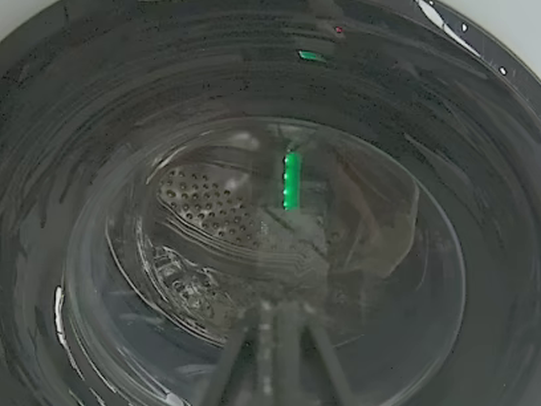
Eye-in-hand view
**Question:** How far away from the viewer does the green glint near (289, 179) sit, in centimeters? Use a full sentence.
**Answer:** The distance between the lens and the green glint near (289, 179) is 46.9 cm.

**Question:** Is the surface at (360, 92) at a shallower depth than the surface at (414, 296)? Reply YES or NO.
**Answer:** YES.

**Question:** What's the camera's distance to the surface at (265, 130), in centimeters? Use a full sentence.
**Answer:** The depth of the surface at (265, 130) is 43.3 cm.

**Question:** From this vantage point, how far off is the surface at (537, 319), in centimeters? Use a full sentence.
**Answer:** In this image, the depth of the surface at (537, 319) is roughly 44.8 cm.

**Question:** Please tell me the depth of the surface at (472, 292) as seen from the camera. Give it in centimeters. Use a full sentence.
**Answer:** Seen from the camera, the surface at (472, 292) lies at a depth of 46.5 cm.

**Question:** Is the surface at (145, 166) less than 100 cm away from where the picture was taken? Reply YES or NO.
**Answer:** YES.

